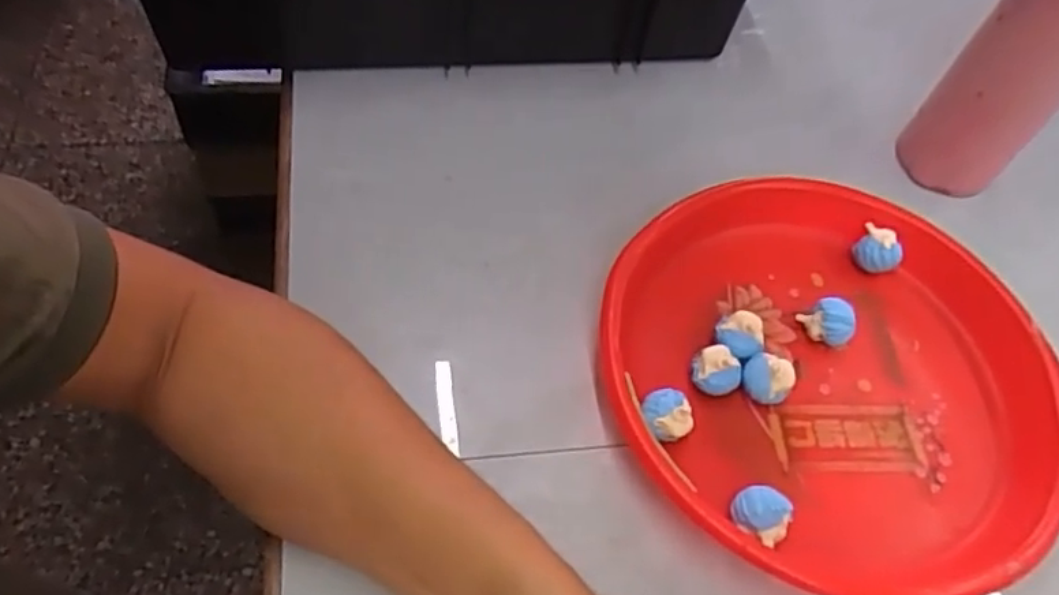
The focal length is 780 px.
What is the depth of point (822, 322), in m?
0.456
